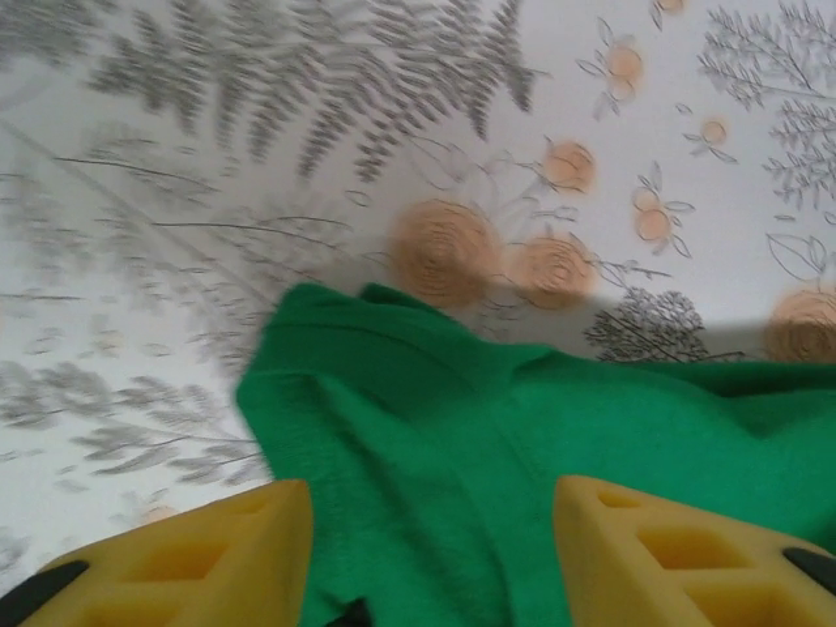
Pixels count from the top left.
- the green cloth at [431, 436] depth along approach from fingertips: 4.8 centimeters
